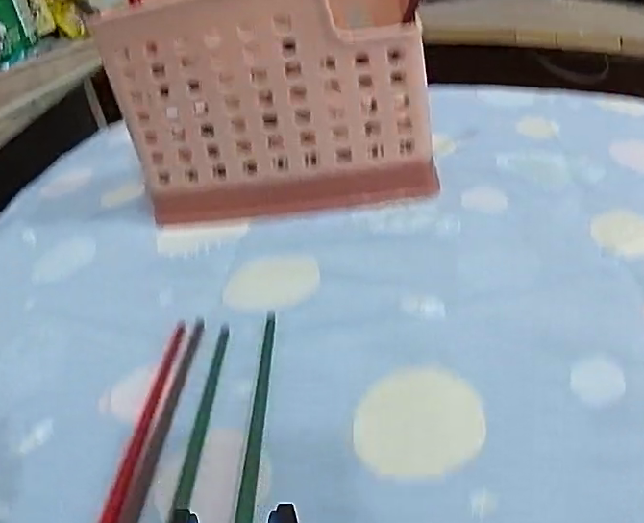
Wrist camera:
is point 584,125 closer than 30 centimetres to the camera
Answer: No
Range to point 462,258 (cm)? Say it as you would aloud.
Answer: Thirty-one centimetres
Give the depth of point 16,112 relative to the camera. [cm] Say it as you would aloud.
Answer: Fifty centimetres
